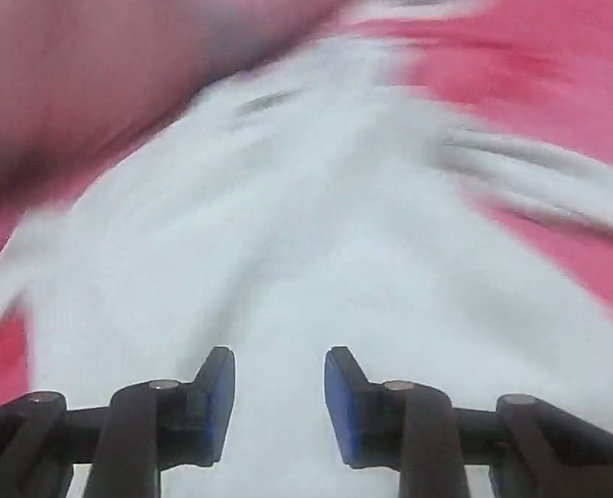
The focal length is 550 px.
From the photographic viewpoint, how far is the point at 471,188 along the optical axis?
37.3cm

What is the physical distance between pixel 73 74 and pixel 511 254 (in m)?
0.513

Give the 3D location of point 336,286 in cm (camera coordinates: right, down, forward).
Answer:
(1.9, 2.4, 35.6)

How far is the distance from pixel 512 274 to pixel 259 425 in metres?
0.164

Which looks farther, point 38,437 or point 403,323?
point 403,323

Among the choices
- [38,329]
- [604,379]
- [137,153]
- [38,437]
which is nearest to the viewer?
[38,437]

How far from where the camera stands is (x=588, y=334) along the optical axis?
0.247 meters

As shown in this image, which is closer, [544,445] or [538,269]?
[544,445]

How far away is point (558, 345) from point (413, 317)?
0.087 metres

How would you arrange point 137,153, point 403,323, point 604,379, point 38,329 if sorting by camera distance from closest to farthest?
1. point 604,379
2. point 403,323
3. point 38,329
4. point 137,153

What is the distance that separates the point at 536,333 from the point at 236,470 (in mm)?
170

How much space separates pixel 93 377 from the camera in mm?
379

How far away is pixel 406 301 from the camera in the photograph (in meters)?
0.320

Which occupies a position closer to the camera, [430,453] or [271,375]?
[430,453]

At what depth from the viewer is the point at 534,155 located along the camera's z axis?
37.7 centimetres

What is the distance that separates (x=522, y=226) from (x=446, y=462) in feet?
0.920

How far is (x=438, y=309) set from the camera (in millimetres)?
304

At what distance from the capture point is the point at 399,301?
0.322 meters

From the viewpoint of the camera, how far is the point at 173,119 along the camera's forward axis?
27.44 inches

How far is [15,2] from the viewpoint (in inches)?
19.57

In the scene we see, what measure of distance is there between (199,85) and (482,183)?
455 mm

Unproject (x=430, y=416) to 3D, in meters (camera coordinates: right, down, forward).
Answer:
(0.021, 0.028, 0.088)

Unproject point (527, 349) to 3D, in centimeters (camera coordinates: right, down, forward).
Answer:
(11.1, 5.0, 25.7)
